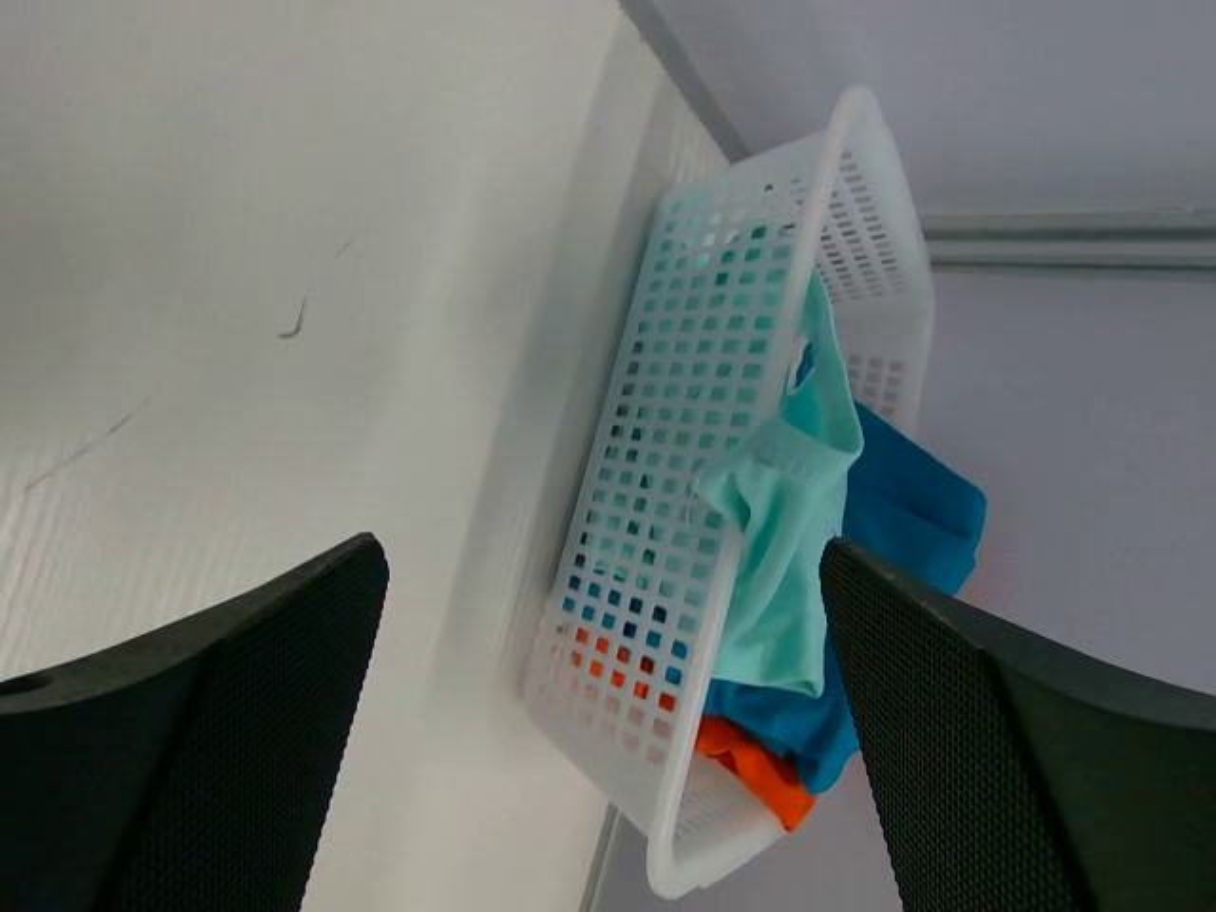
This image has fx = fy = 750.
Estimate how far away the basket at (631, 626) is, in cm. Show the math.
Physical size ~ 30.7 cm
Opposite edges: (639, 827), (850, 89)
Size in the image = sqrt((850 - 639)**2 + (827 - 89)**2) = 768 px
Depth = focal length * physical size / size in the image = 750 * 30.7 / 768 = 30.0 cm
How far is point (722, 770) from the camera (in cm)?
40.7
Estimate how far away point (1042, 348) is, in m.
0.475
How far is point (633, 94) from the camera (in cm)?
35.7
